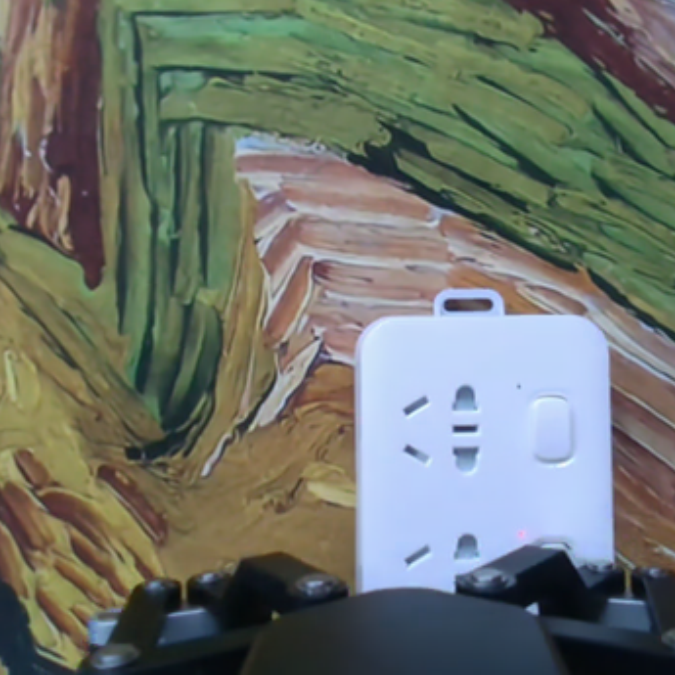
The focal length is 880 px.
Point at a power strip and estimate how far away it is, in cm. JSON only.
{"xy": [482, 390], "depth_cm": 24.8}
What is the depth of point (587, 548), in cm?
25.0
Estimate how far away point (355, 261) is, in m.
0.273
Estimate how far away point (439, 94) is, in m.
0.277
